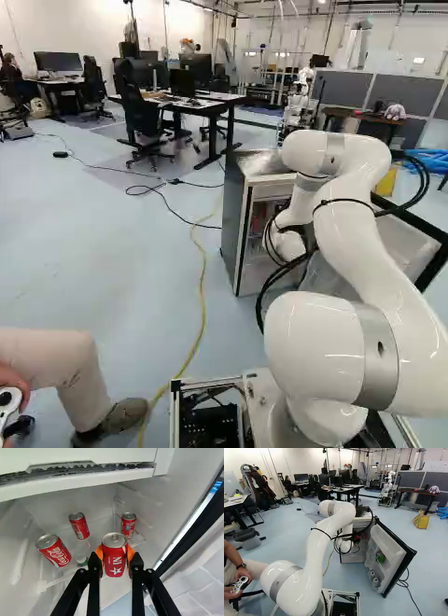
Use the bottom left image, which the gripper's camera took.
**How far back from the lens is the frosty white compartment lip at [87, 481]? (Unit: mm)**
about 132 millimetres

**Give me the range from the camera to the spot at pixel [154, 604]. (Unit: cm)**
about 10.0 centimetres

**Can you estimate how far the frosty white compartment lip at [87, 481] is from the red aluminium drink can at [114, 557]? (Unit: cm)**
about 13.9 centimetres

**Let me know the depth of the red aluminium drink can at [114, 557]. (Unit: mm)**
about 162 millimetres

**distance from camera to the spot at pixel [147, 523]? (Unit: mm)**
about 306 millimetres

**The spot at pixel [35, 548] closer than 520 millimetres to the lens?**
yes

